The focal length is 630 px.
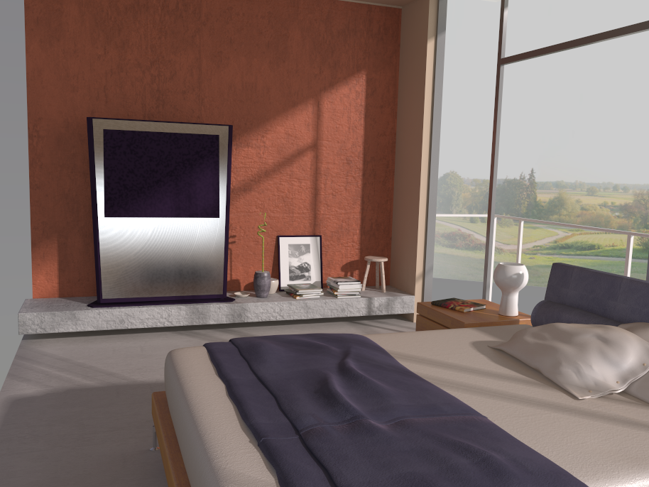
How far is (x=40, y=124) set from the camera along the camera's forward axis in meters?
5.46

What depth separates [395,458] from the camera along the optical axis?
1.93m

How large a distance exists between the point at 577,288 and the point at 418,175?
273cm

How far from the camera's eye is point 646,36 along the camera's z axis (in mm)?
20175

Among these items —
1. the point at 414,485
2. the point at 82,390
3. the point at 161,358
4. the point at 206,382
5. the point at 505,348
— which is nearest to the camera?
the point at 414,485

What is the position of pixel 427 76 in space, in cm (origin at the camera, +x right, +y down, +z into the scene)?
(98, -159, 600)

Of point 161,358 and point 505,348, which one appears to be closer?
point 505,348

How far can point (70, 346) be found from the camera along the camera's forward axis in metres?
5.12

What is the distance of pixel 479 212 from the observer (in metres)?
22.5

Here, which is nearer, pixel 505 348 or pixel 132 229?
pixel 505 348

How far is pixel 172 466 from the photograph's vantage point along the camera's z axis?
2.47 m

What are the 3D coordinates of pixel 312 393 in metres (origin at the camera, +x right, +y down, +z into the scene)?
(-0.05, 0.59, 2.47)

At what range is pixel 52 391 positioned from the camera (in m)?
4.09

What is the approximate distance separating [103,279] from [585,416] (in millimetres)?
4107

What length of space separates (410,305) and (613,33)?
10.3 ft

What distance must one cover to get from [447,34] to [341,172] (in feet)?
58.0

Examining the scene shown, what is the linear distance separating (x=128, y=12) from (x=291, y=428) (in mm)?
4620

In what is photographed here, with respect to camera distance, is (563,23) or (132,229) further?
(563,23)

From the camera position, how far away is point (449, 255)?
23000 millimetres

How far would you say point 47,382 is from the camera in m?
4.25

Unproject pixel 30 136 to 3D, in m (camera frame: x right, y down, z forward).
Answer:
(-2.52, -0.92, 5.44)

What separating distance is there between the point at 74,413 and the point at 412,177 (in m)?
3.84

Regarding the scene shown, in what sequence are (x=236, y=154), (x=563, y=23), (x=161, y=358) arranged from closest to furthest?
(x=161, y=358) → (x=236, y=154) → (x=563, y=23)
